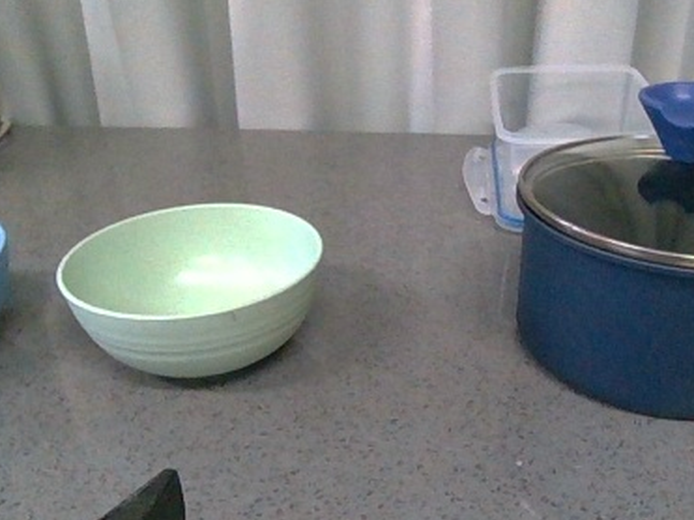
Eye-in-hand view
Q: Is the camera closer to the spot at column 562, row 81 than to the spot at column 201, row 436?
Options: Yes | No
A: No
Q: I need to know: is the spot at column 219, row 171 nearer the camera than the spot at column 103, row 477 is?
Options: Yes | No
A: No
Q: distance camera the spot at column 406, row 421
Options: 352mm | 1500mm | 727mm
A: 352mm
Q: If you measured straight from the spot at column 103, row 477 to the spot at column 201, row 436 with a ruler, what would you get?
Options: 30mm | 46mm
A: 46mm
